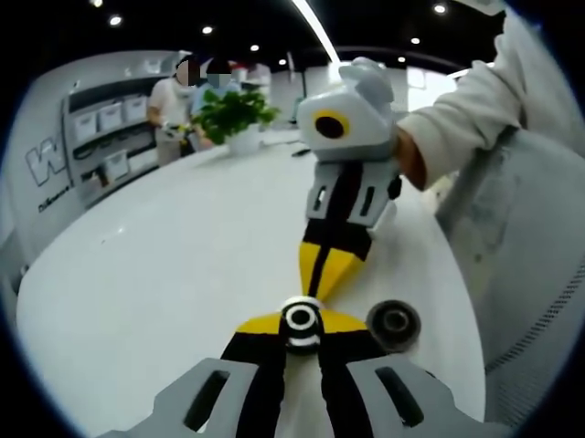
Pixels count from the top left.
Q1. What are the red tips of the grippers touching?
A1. The tips are yellow and black, not red; they're at a black and white ring-shaped part.

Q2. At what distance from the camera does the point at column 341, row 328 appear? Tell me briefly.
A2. Approximately 8.7 cm.

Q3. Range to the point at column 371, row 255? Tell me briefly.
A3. Estimated at 19.4 cm.

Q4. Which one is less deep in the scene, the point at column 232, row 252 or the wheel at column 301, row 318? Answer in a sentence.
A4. The wheel at column 301, row 318 is the nearer one.

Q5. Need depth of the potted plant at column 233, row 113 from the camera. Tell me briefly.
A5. Roughly 62.1 cm from the viewpoint.

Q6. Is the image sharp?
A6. No, it is somewhat blurry, with fisheye distortion and dark corners.

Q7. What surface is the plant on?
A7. A white table

